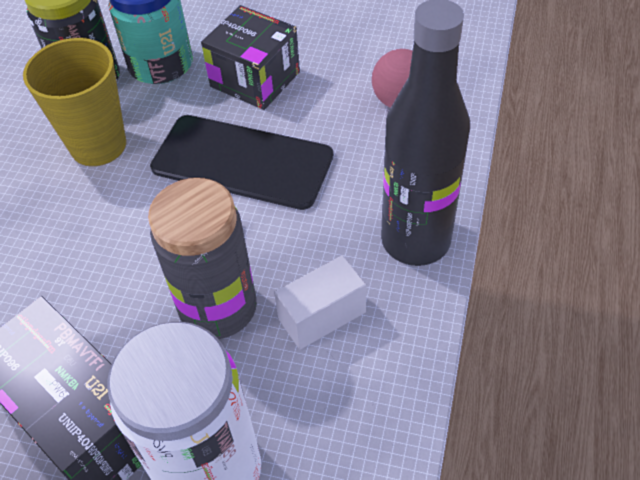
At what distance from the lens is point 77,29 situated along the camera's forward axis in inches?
27.97

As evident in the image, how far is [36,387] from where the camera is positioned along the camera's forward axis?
51.2 cm

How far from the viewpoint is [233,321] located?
593 millimetres

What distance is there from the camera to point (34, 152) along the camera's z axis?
2.423ft

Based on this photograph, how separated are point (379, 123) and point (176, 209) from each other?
0.283 metres

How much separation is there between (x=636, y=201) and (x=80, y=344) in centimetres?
139.7

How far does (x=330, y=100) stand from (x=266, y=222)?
16.0 cm

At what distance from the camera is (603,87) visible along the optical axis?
6.055 feet

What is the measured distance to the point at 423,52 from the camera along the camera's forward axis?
1.596 ft

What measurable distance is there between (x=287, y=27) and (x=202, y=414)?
44.4cm

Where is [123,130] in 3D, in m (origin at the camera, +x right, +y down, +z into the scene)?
(-0.183, -0.102, 0.723)

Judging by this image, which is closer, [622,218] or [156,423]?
[156,423]

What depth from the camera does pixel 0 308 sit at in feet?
2.088

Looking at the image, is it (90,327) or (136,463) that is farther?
(90,327)

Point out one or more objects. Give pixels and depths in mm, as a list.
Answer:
- box [251,56]: 719 mm
- bottle [426,142]: 530 mm

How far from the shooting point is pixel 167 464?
43.8 centimetres

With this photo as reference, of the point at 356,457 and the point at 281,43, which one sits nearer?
the point at 356,457

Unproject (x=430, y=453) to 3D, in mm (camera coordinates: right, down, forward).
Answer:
(78, 152, 551)
